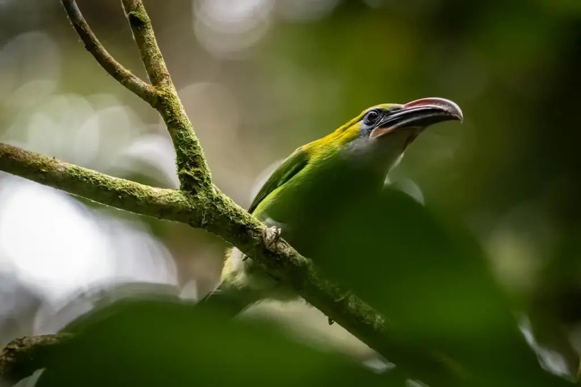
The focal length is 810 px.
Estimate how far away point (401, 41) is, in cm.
61.2
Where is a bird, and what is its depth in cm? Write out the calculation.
Position in the image: (324, 190)
Opposite edges: (206, 306), (434, 97)
Span in the image = sqrt((434 - 206)^2 + (306 - 97)^2) = 309 px
Actual span ≈ 24.0 cm
Distance = focal length * actual span / span in the image = 810 * 24.0 / 309 = 62.9 cm
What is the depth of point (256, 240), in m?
0.496
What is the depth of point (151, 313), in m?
0.284
